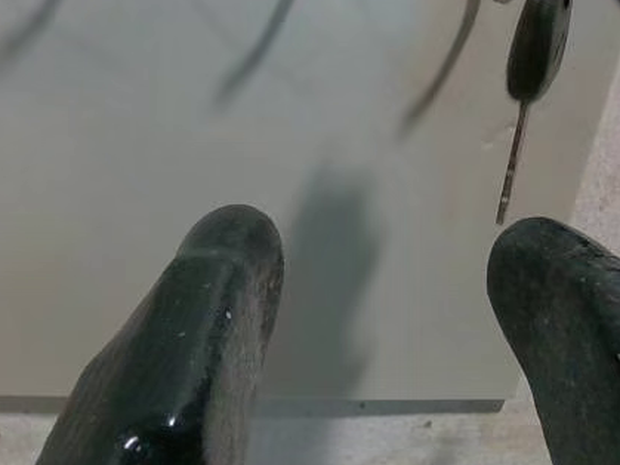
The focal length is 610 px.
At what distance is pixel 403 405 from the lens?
0.860ft

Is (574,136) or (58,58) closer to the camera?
(58,58)

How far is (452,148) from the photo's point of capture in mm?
217

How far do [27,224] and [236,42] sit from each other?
0.288 feet

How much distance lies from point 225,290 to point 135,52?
0.437ft

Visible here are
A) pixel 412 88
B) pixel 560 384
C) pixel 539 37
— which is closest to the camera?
pixel 560 384

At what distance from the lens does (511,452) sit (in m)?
0.289

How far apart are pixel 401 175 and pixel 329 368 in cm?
8.3

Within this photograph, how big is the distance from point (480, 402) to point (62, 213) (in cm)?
19.1

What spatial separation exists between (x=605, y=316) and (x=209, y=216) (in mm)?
62

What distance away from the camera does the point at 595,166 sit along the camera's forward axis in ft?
0.772

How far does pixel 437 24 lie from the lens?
197 mm

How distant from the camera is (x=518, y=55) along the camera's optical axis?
16.9 cm

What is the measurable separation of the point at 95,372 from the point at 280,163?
0.475ft

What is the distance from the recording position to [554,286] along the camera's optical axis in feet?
0.268

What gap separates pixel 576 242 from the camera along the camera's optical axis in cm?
8.8

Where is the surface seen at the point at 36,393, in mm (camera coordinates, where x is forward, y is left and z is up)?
(223, 96, -56)

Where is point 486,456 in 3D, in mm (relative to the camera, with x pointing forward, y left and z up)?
(286, -83, -105)

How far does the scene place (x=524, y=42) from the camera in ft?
0.546

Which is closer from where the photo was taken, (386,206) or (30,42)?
(30,42)

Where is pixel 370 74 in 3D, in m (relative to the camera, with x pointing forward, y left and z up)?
(0.200, -0.021, 0.053)

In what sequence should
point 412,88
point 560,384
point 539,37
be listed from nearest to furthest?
1. point 560,384
2. point 539,37
3. point 412,88

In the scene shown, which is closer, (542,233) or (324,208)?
(542,233)
